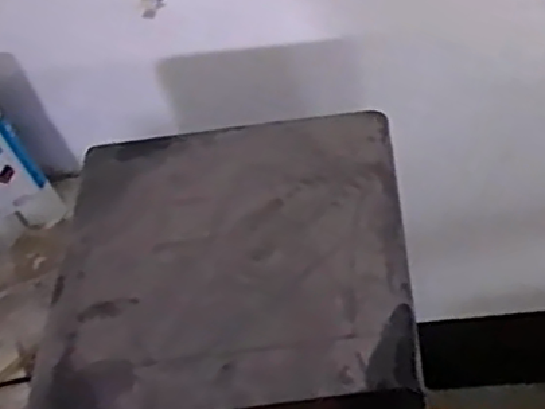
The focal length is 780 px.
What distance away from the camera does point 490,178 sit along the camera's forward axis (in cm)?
106.8

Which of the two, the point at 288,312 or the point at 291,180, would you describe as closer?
the point at 288,312

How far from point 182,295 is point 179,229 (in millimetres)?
64

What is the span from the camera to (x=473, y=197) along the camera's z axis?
3.602ft

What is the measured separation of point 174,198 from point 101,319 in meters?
0.12

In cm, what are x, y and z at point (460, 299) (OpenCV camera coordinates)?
(32.4, 16.1, 132.0)

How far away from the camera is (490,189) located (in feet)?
3.57

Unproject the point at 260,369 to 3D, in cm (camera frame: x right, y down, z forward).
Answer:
(-0.6, 12.6, 62.9)

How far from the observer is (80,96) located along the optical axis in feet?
3.31

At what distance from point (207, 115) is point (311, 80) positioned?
130 mm

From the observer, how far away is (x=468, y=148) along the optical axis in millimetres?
1007

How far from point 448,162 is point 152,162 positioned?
0.42 metres

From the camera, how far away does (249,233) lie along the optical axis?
71.0 cm

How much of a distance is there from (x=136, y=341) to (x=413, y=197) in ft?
1.77

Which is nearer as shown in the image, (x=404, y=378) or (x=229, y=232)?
(x=404, y=378)

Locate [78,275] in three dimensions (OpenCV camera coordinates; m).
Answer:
(-0.166, 0.059, 0.731)

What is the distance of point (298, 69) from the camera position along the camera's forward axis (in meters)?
0.93

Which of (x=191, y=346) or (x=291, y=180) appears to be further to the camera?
(x=291, y=180)

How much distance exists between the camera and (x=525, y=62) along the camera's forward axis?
2.905 feet

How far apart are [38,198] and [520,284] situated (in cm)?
76.2

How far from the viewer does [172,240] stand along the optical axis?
0.71 meters
